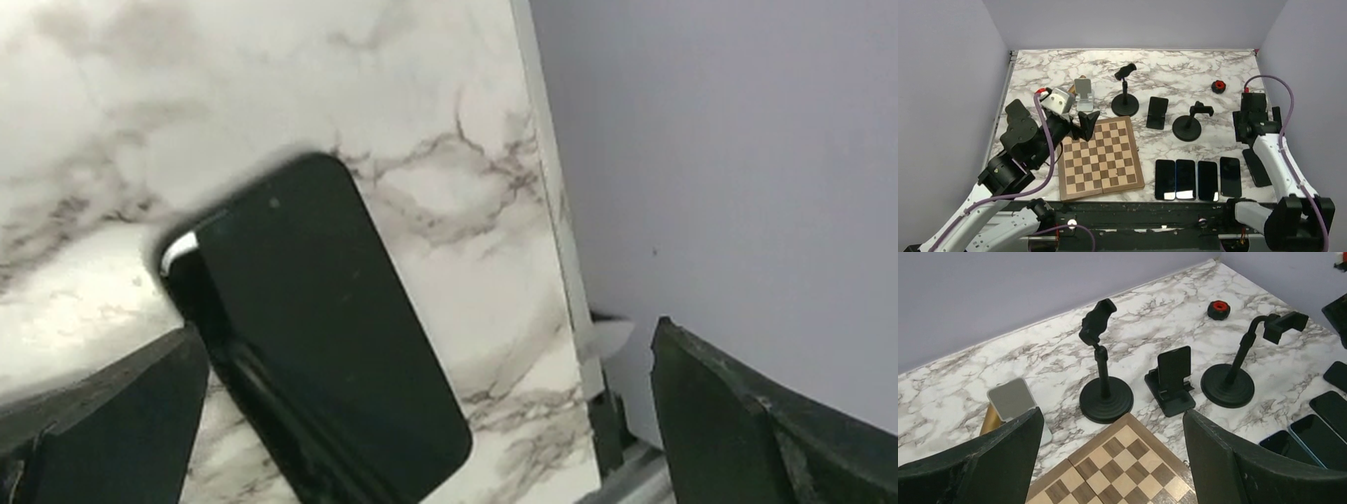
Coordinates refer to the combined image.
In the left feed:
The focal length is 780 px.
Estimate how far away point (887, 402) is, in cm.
29.9
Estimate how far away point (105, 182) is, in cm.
23.2
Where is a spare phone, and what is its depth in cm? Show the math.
Location: (325, 338)
Opposite edges: (239, 406), (409, 302)
Size in pixels = sqrt((409 - 239)^2 + (406 - 302)^2) = 199 px
Real size: about 7.2 cm
Depth = focal length * real size / size in pixels = 780 * 7.2 / 199 = 28.2 cm
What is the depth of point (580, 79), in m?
0.354
